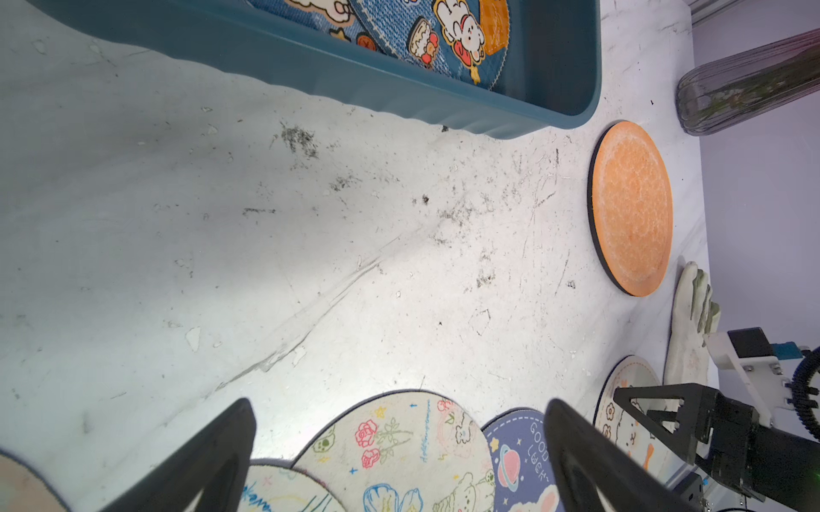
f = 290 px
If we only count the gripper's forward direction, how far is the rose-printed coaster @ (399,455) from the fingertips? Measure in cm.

5.7 cm.

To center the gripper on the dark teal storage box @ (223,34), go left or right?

Left.

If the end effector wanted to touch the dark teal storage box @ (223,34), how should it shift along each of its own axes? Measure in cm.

Left 7.3 cm / up 10.9 cm / forward 7.7 cm.

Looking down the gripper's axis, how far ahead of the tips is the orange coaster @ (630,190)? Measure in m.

0.304 m.

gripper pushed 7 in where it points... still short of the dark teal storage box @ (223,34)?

Nope.

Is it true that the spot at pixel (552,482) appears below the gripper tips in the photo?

Yep.

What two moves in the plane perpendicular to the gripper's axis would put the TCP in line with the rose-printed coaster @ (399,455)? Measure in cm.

Left 0.4 cm / down 12.2 cm.

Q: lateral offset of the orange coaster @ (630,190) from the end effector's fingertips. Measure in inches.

Right 11.5 in.

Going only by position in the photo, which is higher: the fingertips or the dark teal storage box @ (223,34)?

The dark teal storage box @ (223,34).

